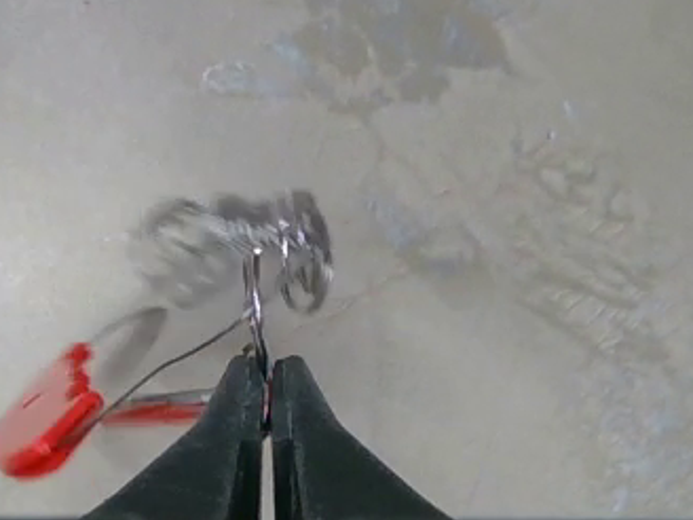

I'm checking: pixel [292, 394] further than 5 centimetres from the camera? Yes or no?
Yes

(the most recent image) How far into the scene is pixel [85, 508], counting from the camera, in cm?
About 27.8 centimetres.

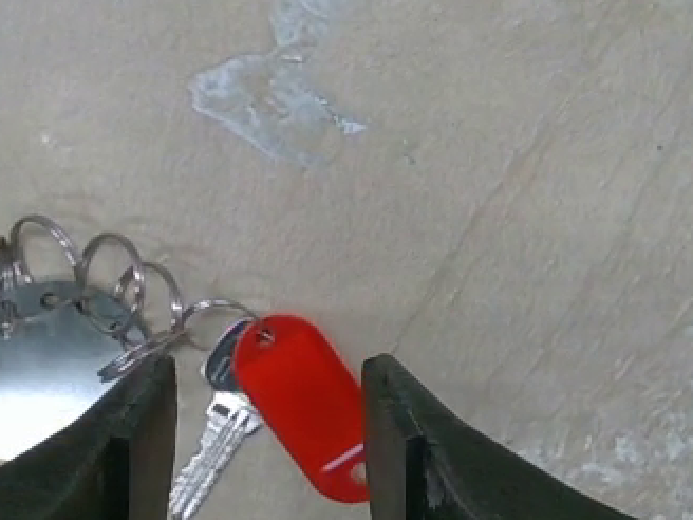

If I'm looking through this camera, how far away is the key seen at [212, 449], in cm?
The camera is 19.2 centimetres from the key seen at [212, 449].

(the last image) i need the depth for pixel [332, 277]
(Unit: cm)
About 18.5 centimetres from the camera.

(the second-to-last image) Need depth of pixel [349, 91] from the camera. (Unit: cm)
About 31.6 centimetres.

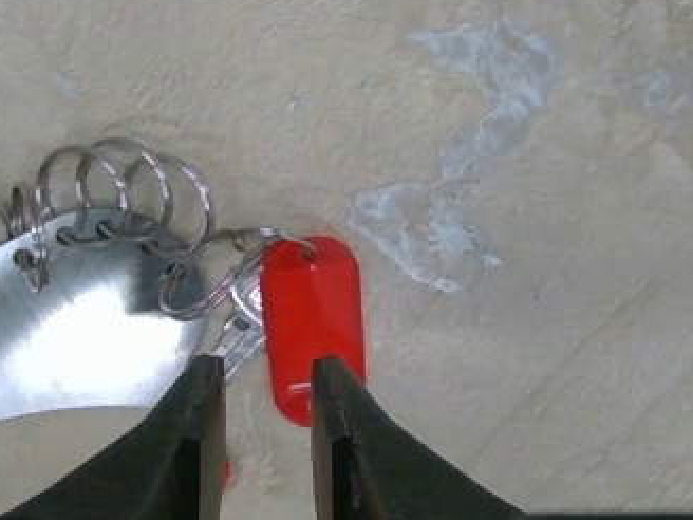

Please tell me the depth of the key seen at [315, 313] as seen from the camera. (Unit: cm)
Somewhere near 18.1 centimetres.

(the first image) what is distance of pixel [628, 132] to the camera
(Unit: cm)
I'd estimate 32.9 centimetres.

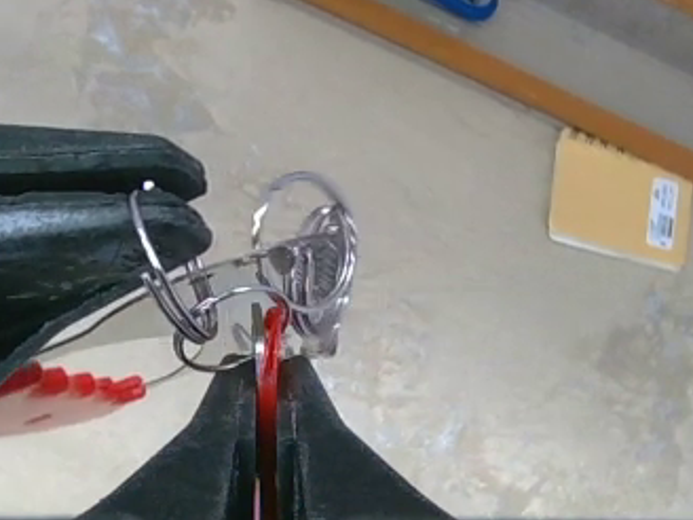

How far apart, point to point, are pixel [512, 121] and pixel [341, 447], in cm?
They're about 53.3 centimetres apart.

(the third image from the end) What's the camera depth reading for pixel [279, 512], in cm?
Around 19.4 centimetres.

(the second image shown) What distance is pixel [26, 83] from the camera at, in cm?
Somewhere near 18.1 centimetres.

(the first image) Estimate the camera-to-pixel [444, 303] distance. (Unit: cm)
Maybe 30.9 centimetres.

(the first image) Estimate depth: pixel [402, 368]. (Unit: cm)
I'd estimate 30.3 centimetres.

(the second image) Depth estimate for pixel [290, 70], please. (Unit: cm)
Close to 17.8 centimetres.

